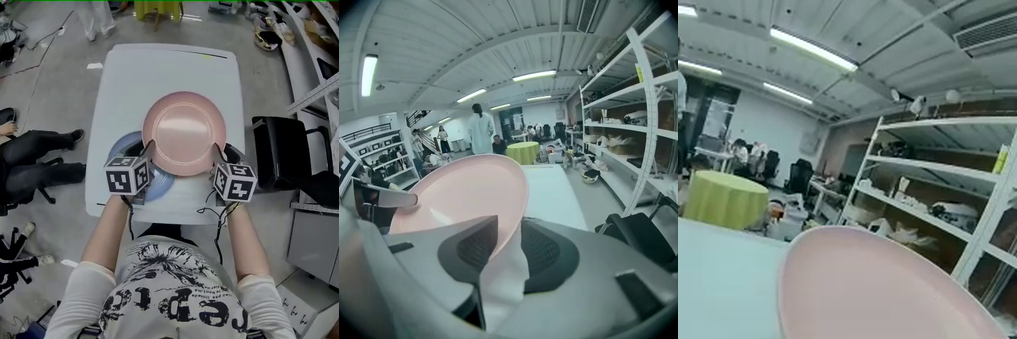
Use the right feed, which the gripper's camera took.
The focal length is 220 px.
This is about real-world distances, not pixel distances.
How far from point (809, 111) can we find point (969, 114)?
445.8 cm

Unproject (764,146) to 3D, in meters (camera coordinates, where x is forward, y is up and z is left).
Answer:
(5.551, 0.645, 2.058)

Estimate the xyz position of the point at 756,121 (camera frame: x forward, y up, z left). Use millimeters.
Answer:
(6113, 1424, 2447)

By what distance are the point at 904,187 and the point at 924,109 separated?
3.269 ft

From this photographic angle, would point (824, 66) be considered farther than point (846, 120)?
No

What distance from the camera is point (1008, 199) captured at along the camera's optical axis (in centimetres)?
127.7

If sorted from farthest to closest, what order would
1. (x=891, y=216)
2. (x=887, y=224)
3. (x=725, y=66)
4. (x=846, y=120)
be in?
(x=846, y=120), (x=725, y=66), (x=891, y=216), (x=887, y=224)

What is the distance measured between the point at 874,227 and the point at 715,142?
308.7cm

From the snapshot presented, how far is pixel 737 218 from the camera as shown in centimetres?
145.5

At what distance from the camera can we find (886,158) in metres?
2.65

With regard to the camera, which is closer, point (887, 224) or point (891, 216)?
point (887, 224)

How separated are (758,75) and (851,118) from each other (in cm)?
247.4

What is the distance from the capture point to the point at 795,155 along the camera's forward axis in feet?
20.92

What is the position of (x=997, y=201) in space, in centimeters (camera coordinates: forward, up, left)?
(130.2, -14.2, -94.4)

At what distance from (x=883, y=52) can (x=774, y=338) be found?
3.64m

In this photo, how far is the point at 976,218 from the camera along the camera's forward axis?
1.91 metres

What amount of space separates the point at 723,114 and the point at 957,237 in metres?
6.36

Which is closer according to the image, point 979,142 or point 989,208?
point 989,208

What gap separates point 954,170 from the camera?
1.71m

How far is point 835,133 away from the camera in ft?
21.64

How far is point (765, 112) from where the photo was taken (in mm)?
6182

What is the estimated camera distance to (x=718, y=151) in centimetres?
368.0

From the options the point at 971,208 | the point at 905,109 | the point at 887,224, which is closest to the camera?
the point at 971,208
